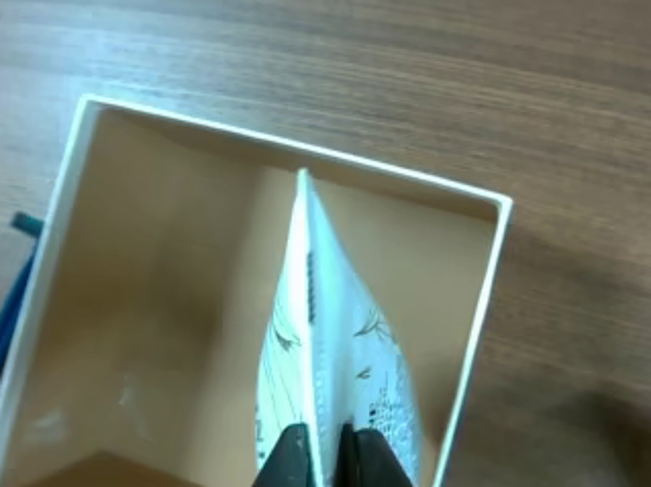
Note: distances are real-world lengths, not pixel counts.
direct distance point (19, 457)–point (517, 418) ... 23.6 centimetres.
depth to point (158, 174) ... 35.4 centimetres.
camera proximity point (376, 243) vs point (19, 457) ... Point (19, 457).
